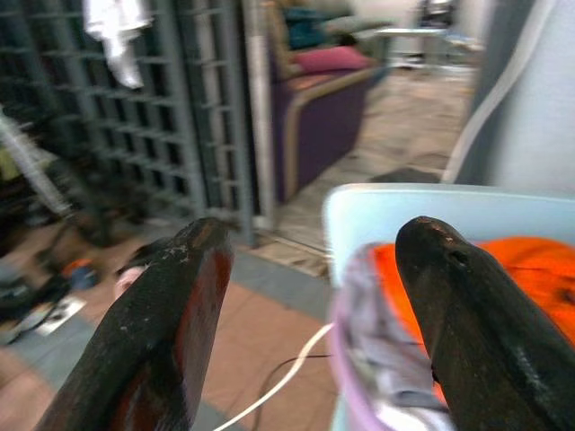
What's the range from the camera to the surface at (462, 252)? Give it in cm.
~7.7 centimetres
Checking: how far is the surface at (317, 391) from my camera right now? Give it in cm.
~90.8 centimetres
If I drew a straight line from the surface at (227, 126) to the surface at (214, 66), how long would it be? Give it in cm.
~18.3 centimetres
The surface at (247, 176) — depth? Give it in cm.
~118.8 centimetres
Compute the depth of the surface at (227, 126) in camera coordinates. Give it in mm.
~1177 millimetres
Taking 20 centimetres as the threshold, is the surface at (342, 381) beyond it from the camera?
Yes
